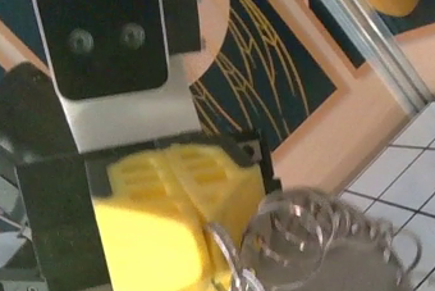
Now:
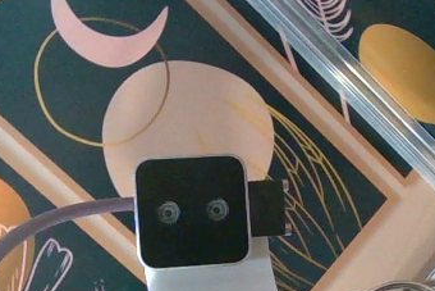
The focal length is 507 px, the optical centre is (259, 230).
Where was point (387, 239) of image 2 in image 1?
[332, 128]
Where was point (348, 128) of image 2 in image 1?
[306, 12]
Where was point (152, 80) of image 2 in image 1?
out of view
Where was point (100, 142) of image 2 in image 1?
out of view
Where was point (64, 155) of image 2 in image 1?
[7, 9]
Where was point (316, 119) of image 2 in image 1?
out of view
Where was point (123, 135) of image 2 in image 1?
out of view
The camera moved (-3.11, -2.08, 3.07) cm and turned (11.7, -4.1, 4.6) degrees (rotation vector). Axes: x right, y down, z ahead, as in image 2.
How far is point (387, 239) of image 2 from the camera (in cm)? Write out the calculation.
Same point in image 1: (332, 128)
Lens distortion: small
Without the rotation = (332, 128) rotated by (-11.7, 4.1, -4.6) degrees = (363, 225)
Parallax in x = 363 − 387 = -24 px
Pixels from centre = 363 − 259 = 104 px
Depth = (focal length × move right − pixels from centre × move ahead) / parallax = (507 × (-3.11) − 104 × 3.07) / (-24) = (-1576.77 − 319.28) / (-24) = -1896.05 / (-24) = 79.0 cm
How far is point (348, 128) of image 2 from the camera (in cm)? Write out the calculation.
Same point in image 1: (306, 12)
Lens distortion: small
Without the rotation = (306, 12) rotated by (-11.7, 4.1, -4.6) degrees = (326, 121)
Parallax in x = 326 − 348 = -22 px
Pixels from centre = 326 − 259 = 67 px
Depth = (focal length × move right − pixels from centre × move ahead) / parallax = (507 × (-3.11) − 67 × 3.07) / (-22) = (-1576.77 − 205.69) / (-22) = -1782.46 / (-22) = 81.0 cm
